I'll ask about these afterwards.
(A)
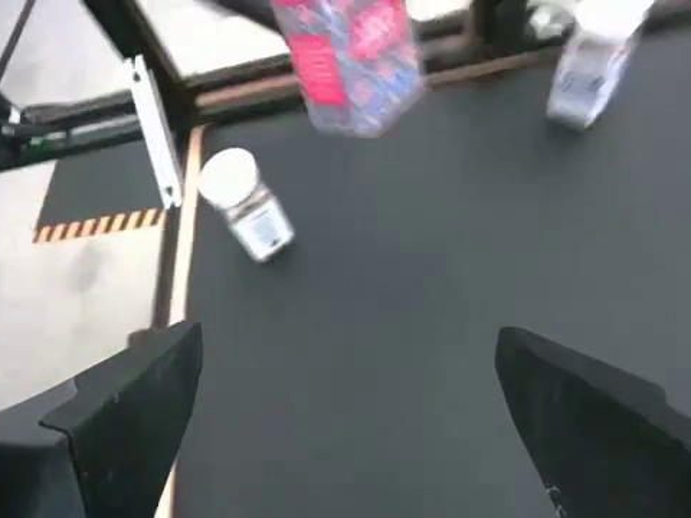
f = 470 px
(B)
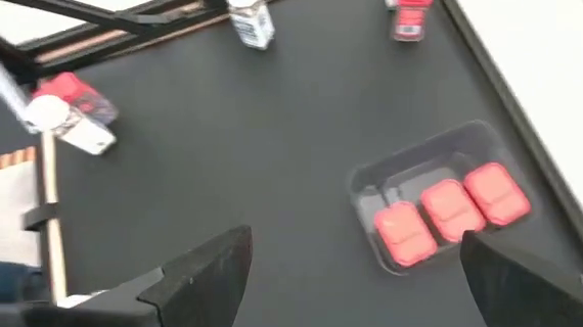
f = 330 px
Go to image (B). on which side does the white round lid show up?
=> Left.
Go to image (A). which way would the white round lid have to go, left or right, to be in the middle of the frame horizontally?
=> Right.
